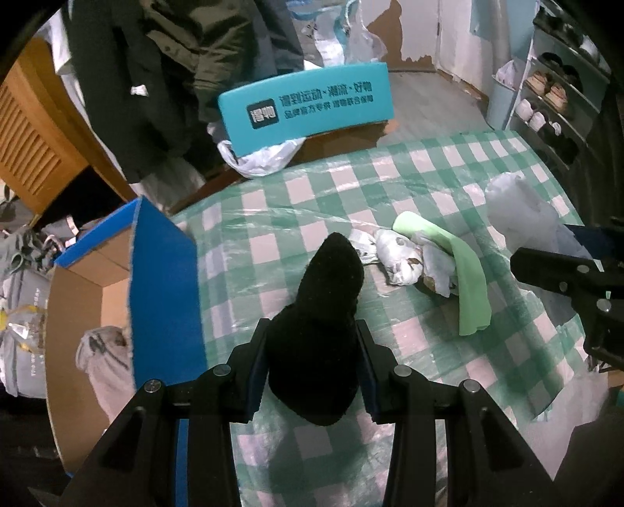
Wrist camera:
Q1. What depth would a depth sensor at the camera report for the black fuzzy sock in mm?
A1. approx. 76 mm

Q2. What distance is the teal printed carton from the camera at in mm?
A2. approx. 373 mm

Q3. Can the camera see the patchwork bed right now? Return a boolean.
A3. false

Q4. Given the open blue cardboard box @ <163, 281> and pixel <401, 383>, return the one closer to the camera.
A4. pixel <401, 383>

Q5. What's the distance from my viewpoint to the light-green folded cloth in mm?
A5. approx. 202 mm

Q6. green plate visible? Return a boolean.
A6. false

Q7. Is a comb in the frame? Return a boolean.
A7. false

